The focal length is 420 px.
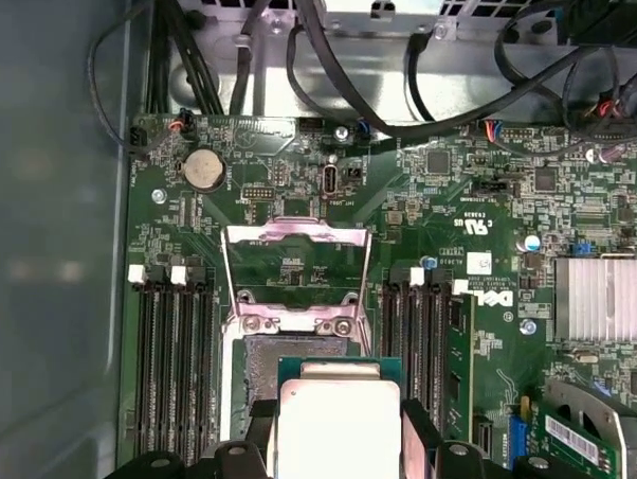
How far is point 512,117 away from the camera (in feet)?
0.771

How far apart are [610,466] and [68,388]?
0.211 metres

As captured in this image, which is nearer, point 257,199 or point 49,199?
point 49,199

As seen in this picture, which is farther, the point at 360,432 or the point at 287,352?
the point at 287,352

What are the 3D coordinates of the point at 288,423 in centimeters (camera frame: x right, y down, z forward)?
(-1.0, 6.4, 14.5)

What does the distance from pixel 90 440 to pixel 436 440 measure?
16.1 centimetres

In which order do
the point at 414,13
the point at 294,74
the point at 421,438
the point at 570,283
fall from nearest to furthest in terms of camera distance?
the point at 421,438 → the point at 414,13 → the point at 570,283 → the point at 294,74

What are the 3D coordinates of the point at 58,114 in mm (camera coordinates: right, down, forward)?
(-100, -48, 159)

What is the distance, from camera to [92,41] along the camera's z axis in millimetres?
181

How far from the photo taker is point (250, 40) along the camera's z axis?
236mm

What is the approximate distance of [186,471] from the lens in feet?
0.333

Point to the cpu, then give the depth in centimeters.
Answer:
(338, 427), 14.4 centimeters

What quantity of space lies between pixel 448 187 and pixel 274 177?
0.092 m

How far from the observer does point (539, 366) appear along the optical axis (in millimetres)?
219

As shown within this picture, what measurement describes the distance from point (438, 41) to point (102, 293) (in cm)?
22.4

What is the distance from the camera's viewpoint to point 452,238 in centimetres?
22.1

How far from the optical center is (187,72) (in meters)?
0.231

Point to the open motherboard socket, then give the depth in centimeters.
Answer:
(261, 367), 21.2 centimeters

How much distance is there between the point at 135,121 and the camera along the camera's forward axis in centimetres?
21.8
